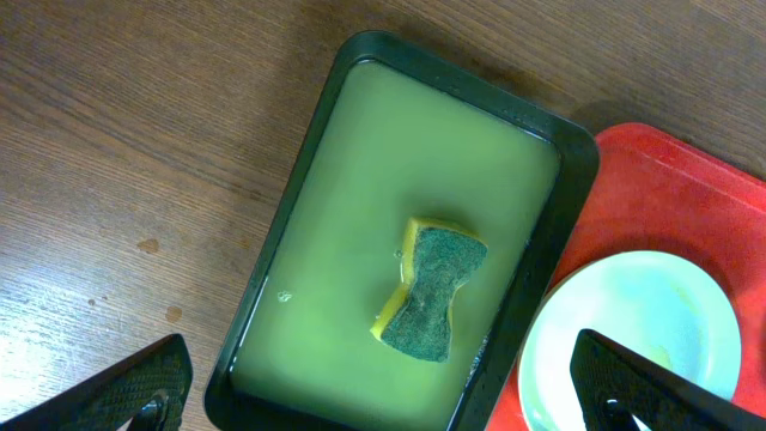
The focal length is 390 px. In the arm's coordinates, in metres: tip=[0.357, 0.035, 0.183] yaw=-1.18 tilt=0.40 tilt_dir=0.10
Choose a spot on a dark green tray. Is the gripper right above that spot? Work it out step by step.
Dark green tray: pixel (323, 192)
Going straight down, the gripper lands at: (351, 245)
Offset right in the picture ≈ -0.020 m
Offset up in the picture ≈ 0.038 m
Picture right, in the arm's axes = (cos(yaw), sin(yaw)) = (cos(-1.18), sin(-1.18)) = (0.381, -0.925)
Picture up, in the arm's axes = (-sin(yaw), cos(yaw)) = (0.925, 0.381)
Move = offset right × picture right + offset up × picture up = -0.020 × (0.381, -0.925) + 0.038 × (0.925, 0.381) = (0.028, 0.033) m
New position = tip + move = (0.357, 0.035) + (0.028, 0.033) = (0.385, 0.068) m
Length of the move = √(0.028² + 0.033²) = 0.043 m
Lined up (within 0.02 m)? 0.043 ≥ 0.02, so no
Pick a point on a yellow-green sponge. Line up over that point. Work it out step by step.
Yellow-green sponge: pixel (433, 291)
Going straight down, the gripper lands at: (351, 245)
Offset right in the picture ≈ 0.056 m
Offset up in the picture ≈ -0.030 m
Picture right, in the arm's axes = (cos(yaw), sin(yaw)) = (cos(-1.18), sin(-1.18)) = (0.381, -0.925)
Picture up, in the arm's axes = (-sin(yaw), cos(yaw)) = (0.925, 0.381)
Move = offset right × picture right + offset up × picture up = 0.056 × (0.381, -0.925) + (-0.030) × (0.925, 0.381) = (-0.006, -0.063) m
New position = tip + move = (0.357, 0.035) + (-0.006, -0.063) = (0.351, -0.028) m
Length of the move = √((-0.006)² + (-0.063)²) = 0.063 m
Lined up before the move (within 0.02 m)? 0.063 ≥ 0.02, so no
